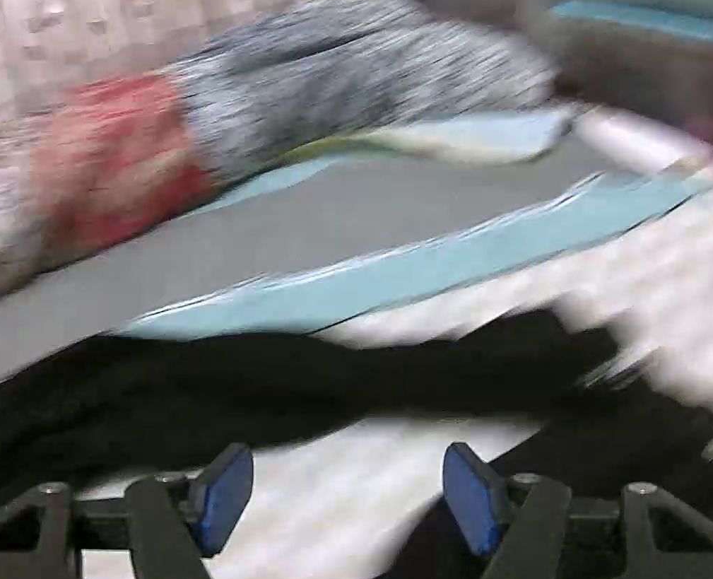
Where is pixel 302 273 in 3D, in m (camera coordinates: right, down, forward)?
(-0.046, -0.014, 0.452)

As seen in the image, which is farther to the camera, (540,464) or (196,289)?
(196,289)

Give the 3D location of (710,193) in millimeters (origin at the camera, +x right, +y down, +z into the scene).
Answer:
(323, -93, 397)

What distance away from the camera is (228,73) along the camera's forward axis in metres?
0.672

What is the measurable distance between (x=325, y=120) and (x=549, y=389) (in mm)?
507

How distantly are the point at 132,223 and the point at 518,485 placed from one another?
634 millimetres

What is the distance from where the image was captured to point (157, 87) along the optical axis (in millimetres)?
646

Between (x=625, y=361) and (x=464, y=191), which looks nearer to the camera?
(x=625, y=361)

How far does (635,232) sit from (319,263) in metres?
0.268

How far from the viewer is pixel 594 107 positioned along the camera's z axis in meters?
0.632

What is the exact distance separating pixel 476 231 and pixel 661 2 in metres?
0.423

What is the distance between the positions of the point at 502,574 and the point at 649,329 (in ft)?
0.918

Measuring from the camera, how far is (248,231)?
55.7 cm

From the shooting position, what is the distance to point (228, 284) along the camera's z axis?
472 millimetres

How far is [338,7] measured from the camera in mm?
802

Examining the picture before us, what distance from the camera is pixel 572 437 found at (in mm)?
242

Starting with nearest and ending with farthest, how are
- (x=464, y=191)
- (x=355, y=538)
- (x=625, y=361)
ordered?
(x=355, y=538) → (x=625, y=361) → (x=464, y=191)

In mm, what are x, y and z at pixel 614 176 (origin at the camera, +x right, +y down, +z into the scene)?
(253, -114, 466)

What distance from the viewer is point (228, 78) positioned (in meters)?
0.667

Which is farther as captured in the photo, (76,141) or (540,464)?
(76,141)

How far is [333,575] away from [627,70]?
0.701 meters

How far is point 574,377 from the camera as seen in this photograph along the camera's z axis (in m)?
0.275

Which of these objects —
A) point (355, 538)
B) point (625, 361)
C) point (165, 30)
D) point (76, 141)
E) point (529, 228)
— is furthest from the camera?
point (165, 30)
